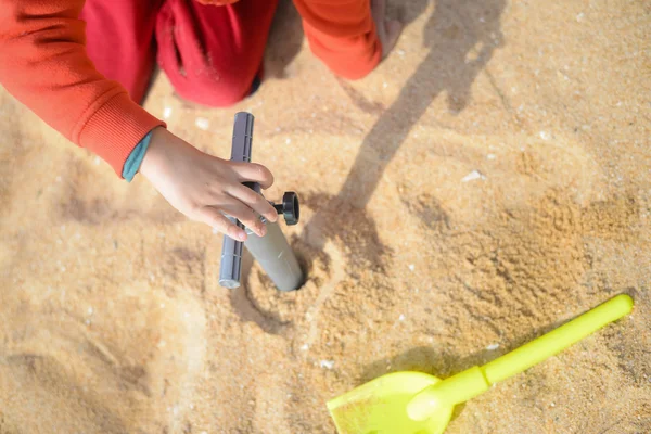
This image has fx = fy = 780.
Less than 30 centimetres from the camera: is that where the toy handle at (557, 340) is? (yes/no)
No.
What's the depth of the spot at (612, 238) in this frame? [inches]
26.9 inches.
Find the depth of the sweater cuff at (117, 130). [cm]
61.3 centimetres.
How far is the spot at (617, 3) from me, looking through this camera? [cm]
76.1 centimetres.
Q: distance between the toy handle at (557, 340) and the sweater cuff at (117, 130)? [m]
0.392 metres.
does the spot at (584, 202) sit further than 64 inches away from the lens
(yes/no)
No.
